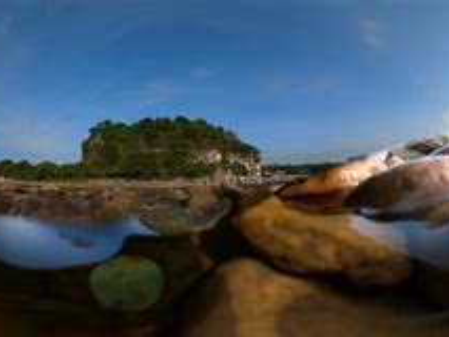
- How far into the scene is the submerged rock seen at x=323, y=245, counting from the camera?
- 1.26 metres
